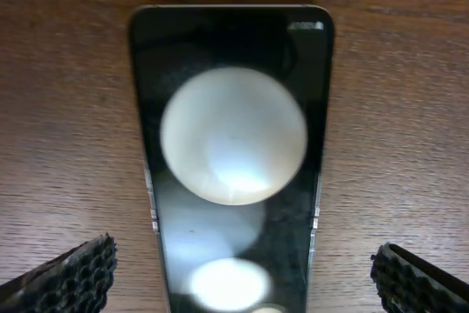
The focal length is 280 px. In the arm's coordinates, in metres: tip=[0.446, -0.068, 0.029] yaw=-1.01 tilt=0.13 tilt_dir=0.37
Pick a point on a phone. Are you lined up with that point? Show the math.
Phone: pixel (237, 248)
Going straight down, the gripper lands at: (247, 212)
Offset right in the picture ≈ -0.005 m
Offset up in the picture ≈ -0.019 m
Picture right, in the arm's axes = (cos(yaw), sin(yaw)) = (cos(-1.01), sin(-1.01)) = (0.532, -0.847)
Picture up, in the arm's axes = (-sin(yaw), cos(yaw)) = (0.847, 0.532)
Move = offset right × picture right + offset up × picture up = -0.005 × (0.532, -0.847) + (-0.019) × (0.847, 0.532) = (-0.019, -0.006) m
Goal = tip + move = (0.446, -0.068) + (-0.019, -0.006) = (0.427, -0.074) m
Length of the move = √((-0.019)² + (-0.006)²) = 0.01992 m
Lined up (within 0.02 m)? 0.01992 < 0.02, so yes
